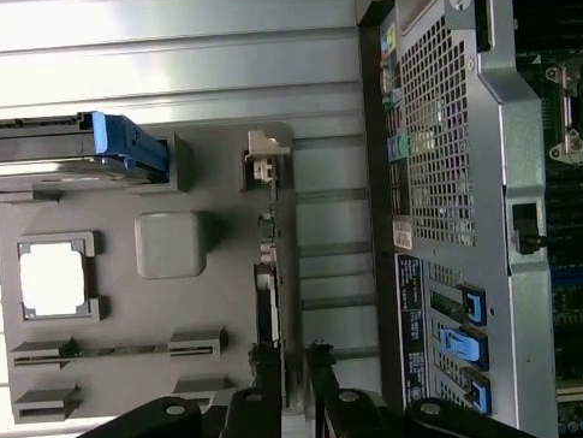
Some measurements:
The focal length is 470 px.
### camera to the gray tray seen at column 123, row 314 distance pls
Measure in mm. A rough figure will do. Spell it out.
three hundred thirty-nine millimetres

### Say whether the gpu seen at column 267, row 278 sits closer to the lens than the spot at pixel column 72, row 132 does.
nope

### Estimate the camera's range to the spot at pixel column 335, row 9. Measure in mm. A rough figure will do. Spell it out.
three hundred forty-eight millimetres

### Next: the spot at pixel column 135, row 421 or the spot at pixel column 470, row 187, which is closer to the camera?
the spot at pixel column 135, row 421

